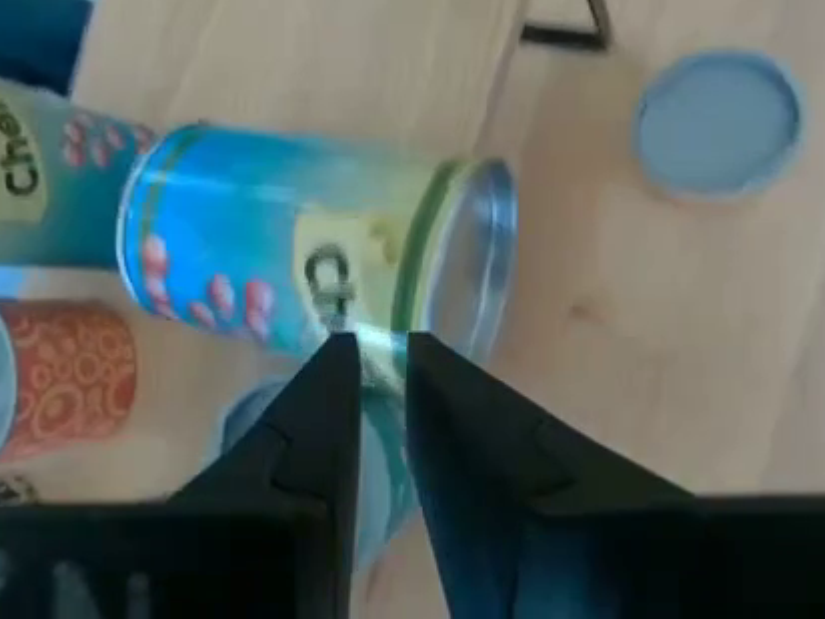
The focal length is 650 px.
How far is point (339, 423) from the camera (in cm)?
7.1
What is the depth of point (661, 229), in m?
0.309
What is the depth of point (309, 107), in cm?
23.7
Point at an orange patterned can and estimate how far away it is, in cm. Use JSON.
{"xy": [21, 361], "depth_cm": 22.4}
